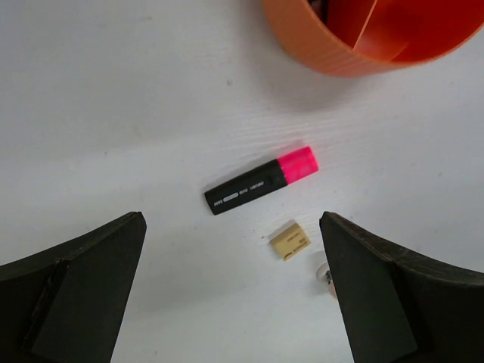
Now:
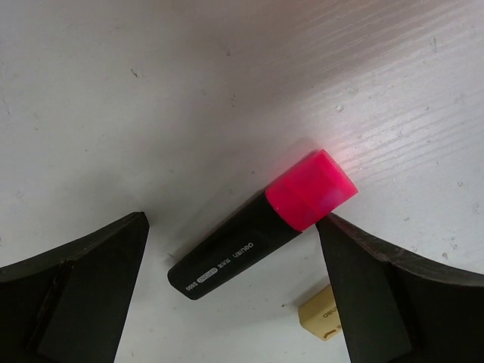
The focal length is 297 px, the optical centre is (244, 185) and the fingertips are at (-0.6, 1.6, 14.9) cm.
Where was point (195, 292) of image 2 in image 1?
[218, 209]
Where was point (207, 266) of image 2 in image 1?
[232, 191]
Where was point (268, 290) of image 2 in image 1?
[256, 223]
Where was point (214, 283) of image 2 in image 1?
[232, 205]
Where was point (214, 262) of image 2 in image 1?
[237, 189]
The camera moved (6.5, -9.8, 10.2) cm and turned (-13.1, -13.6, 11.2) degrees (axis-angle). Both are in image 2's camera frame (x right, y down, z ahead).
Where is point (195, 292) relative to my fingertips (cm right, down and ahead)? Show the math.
Same point in image 1: (218, 209)
Lens distortion: small
Corrected for the turn = (218, 209) rotated by (13.1, 13.6, -11.2) degrees = (287, 138)
Shift in y = 138 - 292 = -154 px
Pixels from centre = 138 - 185 = -47 px
Depth = (focal length * move down - pixels from centre * move ahead) / shift = (297 * (-9.8) - (-47) * 10.2) / (-154) = (-2910.6 - (-479.4)) / (-154) = -2431.2 / (-154) = 15.8 cm
Right of the camera = (x - centre x) * depth / focal length = (195 - 244) * 15.8 / 297 = -2.6 cm
Down from the camera = (y - centre y) * depth / focal length = (292 - 185) * 15.8 / 297 = 5.7 cm
Offset = (right, down, depth) - fingertips = (-2.6, 5.7, 15.8) - (-0.6, 1.6, 14.9) = (-2.0, 4.1, 0.9) cm
Between the fingers? no
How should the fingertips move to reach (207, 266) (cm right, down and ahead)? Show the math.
Same point in image 1: (232, 191)
Lens distortion: small
Corrected for the turn = (232, 191) rotated by (13.1, 13.6, -11.2) degrees = (298, 117)
Shift in y = 117 - 266 = -149 px
Pixels from centre = 117 - 185 = -68 px
Depth = (focal length * move down - pixels from centre * move ahead) / shift = (297 * (-9.8) - (-68) * 10.2) / (-149) = (-2910.6 - (-693.6)) / (-149) = -2217 / (-149) = 14.9 cm
Right of the camera = (x - centre x) * depth / focal length = (207 - 244) * 14.9 / 297 = -1.9 cm
Down from the camera = (y - centre y) * depth / focal length = (266 - 185) * 14.9 / 297 = 4.1 cm
Offset = (right, down, depth) - fingertips = (-1.9, 4.1, 14.9) - (-0.6, 1.6, 14.9) = (-1.3, 2.5, 0.0) cm
Between the fingers? maybe
